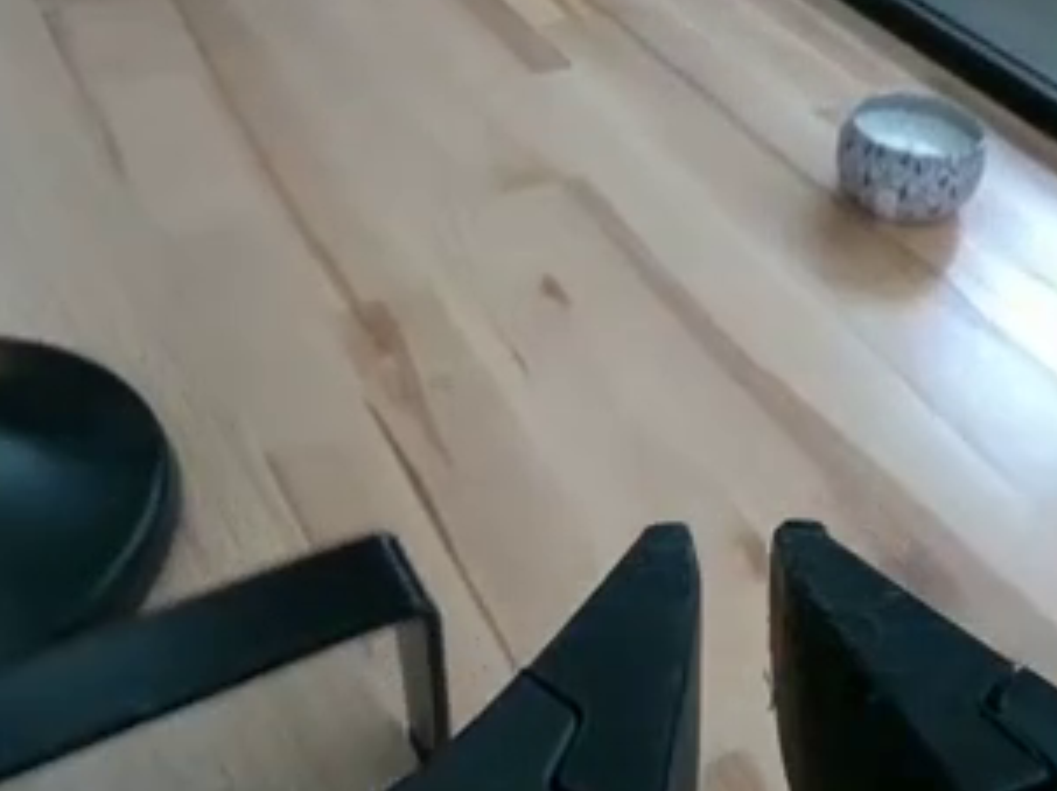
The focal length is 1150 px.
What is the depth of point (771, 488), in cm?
36.8
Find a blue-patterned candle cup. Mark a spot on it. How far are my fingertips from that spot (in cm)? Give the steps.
Where the fingertips would meet: at (758, 589), depth ≈ 10.9 cm
Blue-patterned candle cup: at (915, 141), depth ≈ 47.7 cm
Forward = object depth - fingertip depth = 47.7 - 10.9 = 36.8 cm
Right of the fingertips ≈ 10.1 cm
Down from the fingertips ≈ -12.4 cm
Total distance = √(forward² + right² + down²) = √(36.8² + 10.1² + (-12.4)²) = 40.1 cm
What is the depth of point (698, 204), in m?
0.489
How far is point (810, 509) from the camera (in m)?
0.361
